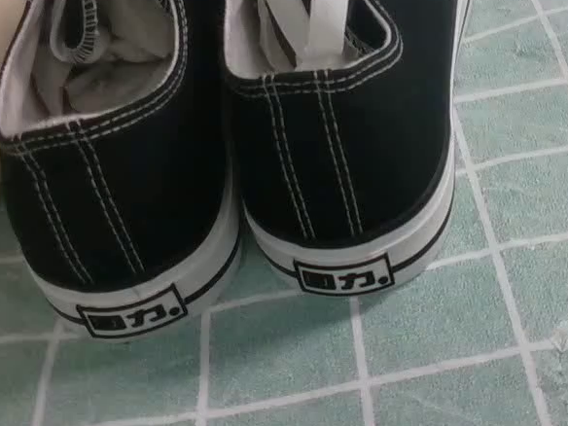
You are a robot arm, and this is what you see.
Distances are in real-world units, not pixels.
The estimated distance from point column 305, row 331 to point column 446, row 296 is 46 mm.
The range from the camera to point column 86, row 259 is 265 mm.
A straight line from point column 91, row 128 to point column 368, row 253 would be 91 mm long.
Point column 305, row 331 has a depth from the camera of 279 mm.
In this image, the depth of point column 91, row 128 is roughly 244 mm.
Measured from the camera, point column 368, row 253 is 275 mm away.
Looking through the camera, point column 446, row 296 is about 277 mm away.
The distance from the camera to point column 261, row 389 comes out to 267 mm.
